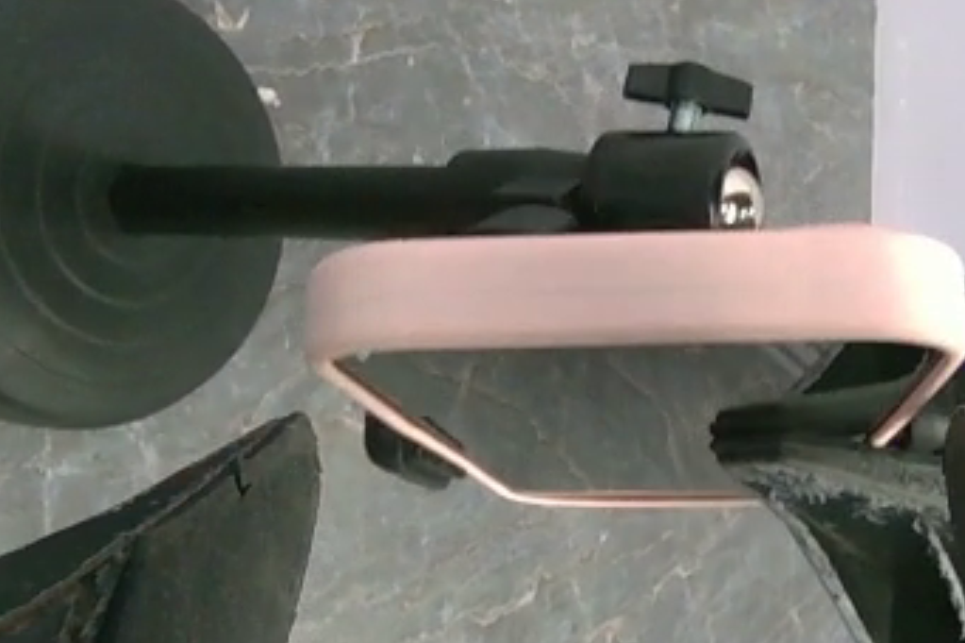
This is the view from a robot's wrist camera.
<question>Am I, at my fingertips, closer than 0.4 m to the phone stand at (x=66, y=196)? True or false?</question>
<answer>true</answer>
